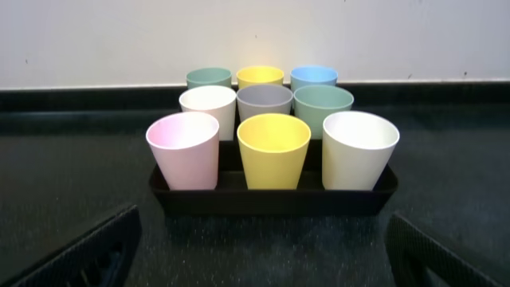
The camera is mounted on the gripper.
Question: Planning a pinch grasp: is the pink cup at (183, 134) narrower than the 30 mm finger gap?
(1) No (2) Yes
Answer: (1)

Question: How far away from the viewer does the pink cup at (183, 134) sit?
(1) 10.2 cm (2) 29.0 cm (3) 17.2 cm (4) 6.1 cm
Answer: (2)

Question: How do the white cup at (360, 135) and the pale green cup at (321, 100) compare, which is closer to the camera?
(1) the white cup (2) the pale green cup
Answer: (1)

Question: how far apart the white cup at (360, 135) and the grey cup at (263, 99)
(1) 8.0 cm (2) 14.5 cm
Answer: (2)

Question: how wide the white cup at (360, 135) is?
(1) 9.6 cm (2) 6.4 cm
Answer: (2)

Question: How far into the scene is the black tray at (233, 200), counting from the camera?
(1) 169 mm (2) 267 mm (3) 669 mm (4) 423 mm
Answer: (2)

